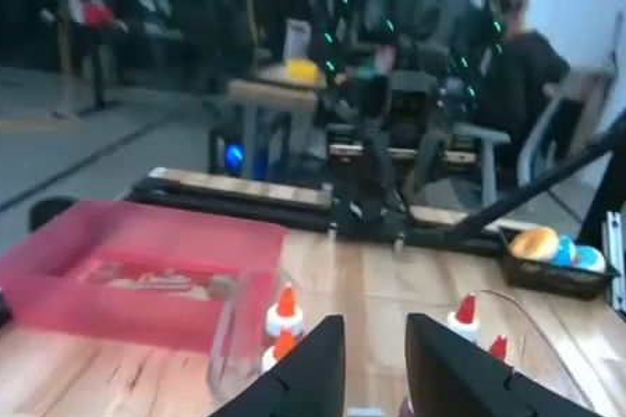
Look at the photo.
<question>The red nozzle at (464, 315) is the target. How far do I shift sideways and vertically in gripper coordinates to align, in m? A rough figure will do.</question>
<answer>Move the gripper 0.09 metres right and 0.12 metres down.</answer>
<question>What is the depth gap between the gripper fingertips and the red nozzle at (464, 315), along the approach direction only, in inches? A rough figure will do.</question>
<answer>That'd be 9 inches.</answer>
